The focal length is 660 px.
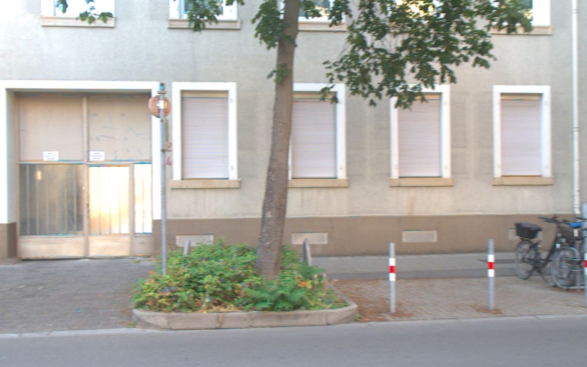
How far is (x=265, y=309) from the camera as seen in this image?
8582 mm

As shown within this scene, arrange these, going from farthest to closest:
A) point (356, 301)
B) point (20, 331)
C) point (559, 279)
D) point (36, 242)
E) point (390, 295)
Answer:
point (36, 242)
point (559, 279)
point (390, 295)
point (356, 301)
point (20, 331)

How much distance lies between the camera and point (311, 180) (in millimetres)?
15253

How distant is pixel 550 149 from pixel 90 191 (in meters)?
10.9

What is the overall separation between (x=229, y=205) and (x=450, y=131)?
215 inches

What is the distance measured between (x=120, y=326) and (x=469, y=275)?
23.3 feet

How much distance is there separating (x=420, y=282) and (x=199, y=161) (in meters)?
5.83

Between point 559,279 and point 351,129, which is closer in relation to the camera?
point 559,279

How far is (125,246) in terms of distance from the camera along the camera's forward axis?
50.2 feet

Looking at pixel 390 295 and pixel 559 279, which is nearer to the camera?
pixel 390 295

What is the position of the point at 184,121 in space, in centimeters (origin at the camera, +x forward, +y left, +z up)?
(1512, 248, 135)

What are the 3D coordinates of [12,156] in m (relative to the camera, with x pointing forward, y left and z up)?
(14.77, 6.25, 0.57)

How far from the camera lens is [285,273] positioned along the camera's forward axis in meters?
9.01

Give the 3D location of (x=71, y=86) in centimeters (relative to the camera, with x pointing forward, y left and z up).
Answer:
(1465, 489, 203)

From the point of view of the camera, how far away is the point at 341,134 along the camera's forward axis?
15.4m

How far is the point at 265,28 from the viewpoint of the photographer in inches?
362

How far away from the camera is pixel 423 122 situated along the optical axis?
15.8 meters

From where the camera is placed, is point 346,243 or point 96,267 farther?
point 346,243

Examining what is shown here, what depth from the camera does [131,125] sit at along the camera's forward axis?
15413 millimetres

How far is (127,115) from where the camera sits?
1542 centimetres

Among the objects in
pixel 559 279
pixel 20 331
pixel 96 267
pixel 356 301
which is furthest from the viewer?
pixel 96 267

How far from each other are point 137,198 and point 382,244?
580cm

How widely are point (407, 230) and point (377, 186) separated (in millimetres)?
1219
